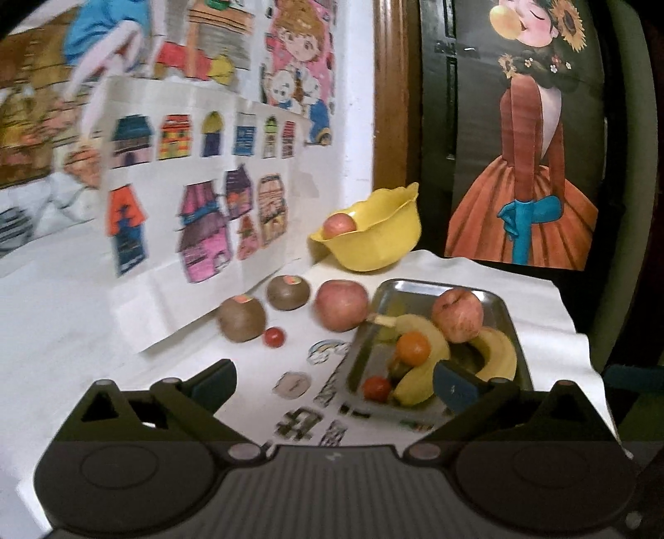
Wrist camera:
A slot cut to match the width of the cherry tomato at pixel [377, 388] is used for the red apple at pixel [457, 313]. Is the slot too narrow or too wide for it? too narrow
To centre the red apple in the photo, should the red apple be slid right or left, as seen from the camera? left
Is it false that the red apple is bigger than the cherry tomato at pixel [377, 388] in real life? no
